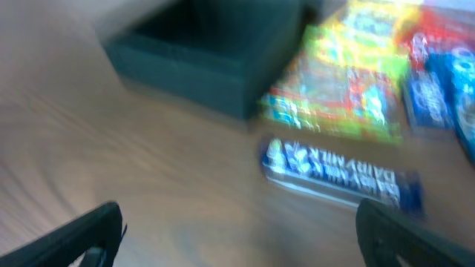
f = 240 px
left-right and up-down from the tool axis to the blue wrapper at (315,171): Right by 7.4 centimeters and down by 5.5 centimeters.
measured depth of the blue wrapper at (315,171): 22.3 centimeters.
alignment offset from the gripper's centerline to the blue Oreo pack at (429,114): Right by 21.3 centimeters and down by 2.0 centimeters.
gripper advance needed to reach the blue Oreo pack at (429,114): 17.7 centimeters.
